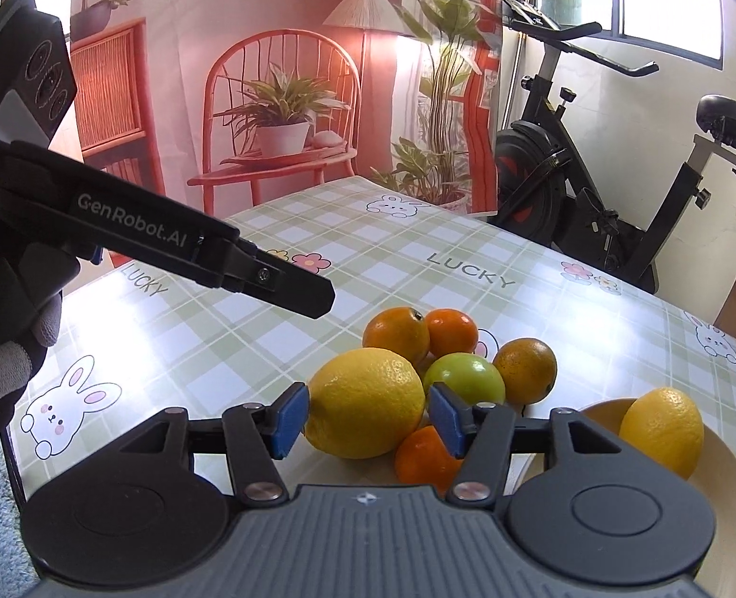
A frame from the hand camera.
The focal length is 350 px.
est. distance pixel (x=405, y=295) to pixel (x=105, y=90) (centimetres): 80.3
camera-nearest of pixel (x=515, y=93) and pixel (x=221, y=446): pixel (x=221, y=446)
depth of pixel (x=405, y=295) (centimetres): 30.8
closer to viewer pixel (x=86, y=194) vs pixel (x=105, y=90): pixel (x=86, y=194)
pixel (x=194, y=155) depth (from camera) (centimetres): 71.5
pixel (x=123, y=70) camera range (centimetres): 52.3
